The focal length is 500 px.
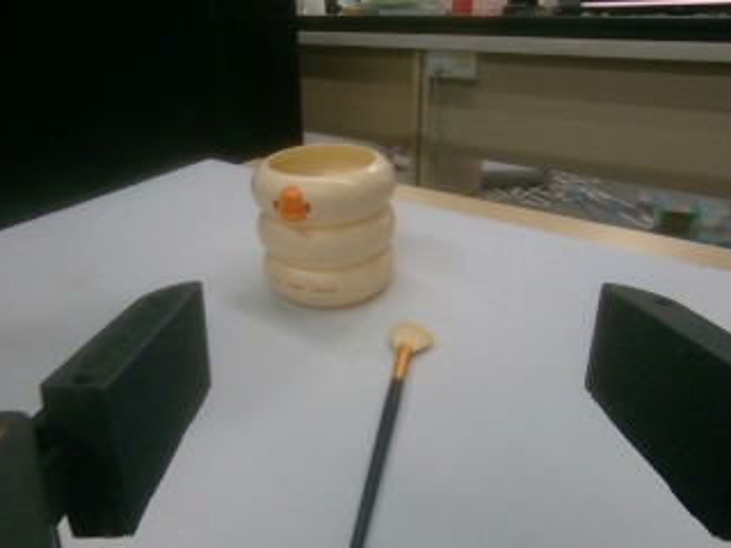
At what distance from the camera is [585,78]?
157.3cm

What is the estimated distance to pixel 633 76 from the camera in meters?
1.499

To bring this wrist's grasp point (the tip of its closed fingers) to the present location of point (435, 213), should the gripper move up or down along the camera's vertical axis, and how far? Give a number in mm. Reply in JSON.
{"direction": "up", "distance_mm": 69}

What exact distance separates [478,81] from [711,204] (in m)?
1.233

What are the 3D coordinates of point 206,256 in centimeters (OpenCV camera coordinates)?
(-14.3, -1.5, 44.2)

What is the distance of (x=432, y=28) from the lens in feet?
5.619

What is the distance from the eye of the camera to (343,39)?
190.5 centimetres

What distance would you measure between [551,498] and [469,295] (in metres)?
0.173

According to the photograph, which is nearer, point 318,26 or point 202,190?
point 202,190

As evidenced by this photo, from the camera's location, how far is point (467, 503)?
229 mm

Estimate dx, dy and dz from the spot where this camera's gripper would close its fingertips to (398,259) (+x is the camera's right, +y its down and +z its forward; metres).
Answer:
(0.023, -0.019, 0.319)

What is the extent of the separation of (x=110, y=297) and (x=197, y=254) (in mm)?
86

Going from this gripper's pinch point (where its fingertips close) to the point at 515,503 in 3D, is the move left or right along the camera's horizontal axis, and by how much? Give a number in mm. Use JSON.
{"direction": "right", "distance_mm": 63}

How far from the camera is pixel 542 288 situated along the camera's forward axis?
15.25 inches

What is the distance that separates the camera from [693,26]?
4.431ft

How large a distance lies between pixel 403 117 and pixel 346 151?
1.635m

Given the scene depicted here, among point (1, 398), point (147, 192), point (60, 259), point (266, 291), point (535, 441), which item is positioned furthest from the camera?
point (147, 192)

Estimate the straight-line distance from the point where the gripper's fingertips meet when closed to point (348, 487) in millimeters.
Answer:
157

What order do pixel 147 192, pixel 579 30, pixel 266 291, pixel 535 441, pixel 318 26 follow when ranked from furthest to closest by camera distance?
pixel 318 26 → pixel 579 30 → pixel 147 192 → pixel 266 291 → pixel 535 441

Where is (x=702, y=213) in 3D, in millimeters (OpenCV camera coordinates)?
(1432, -258, 2142)

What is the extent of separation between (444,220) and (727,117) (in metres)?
1.370

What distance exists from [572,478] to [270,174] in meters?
0.250

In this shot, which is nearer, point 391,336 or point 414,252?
point 391,336

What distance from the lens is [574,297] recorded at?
37.4cm

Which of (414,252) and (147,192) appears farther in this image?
(147,192)

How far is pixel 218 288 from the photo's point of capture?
39.6cm

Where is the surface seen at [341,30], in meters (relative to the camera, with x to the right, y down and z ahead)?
(-0.093, -0.936, 1.901)
